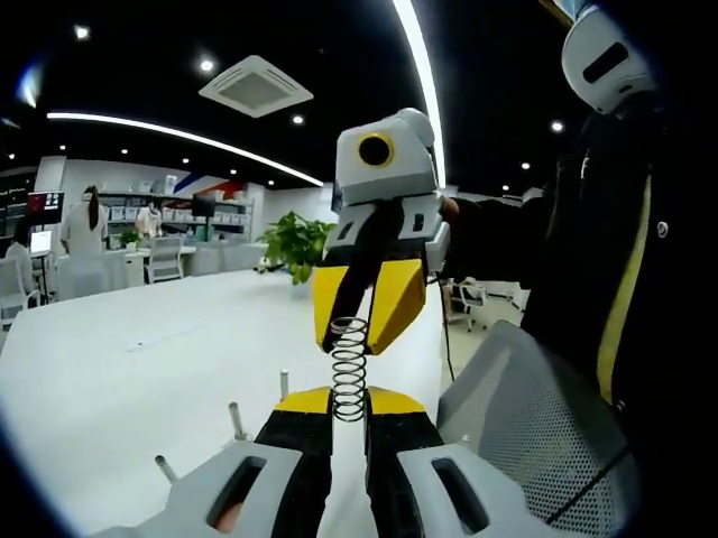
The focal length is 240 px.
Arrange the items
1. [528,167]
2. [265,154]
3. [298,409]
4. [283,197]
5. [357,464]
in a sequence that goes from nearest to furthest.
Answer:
[298,409], [357,464], [528,167], [265,154], [283,197]

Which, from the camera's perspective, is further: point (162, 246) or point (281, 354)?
point (162, 246)

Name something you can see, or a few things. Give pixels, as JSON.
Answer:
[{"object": "spring", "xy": [350, 363]}]

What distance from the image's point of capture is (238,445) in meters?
0.051

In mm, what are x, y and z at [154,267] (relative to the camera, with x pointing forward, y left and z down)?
(2155, 2460, -132)

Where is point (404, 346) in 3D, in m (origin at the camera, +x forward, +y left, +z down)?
(0.557, -0.123, 0.169)

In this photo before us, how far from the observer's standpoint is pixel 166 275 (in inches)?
91.45

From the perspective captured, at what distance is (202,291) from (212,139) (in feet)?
12.568

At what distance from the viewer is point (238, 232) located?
5.914 m

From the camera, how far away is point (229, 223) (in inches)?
223.14

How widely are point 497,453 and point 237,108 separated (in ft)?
10.586

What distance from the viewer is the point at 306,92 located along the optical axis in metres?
1.856

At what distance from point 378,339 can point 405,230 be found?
7.7cm

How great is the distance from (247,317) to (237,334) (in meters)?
0.129

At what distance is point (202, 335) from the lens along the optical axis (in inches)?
18.84

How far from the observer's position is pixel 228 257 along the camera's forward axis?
70.43 inches

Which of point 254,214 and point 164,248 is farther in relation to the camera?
point 254,214

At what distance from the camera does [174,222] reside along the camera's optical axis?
3.982 m
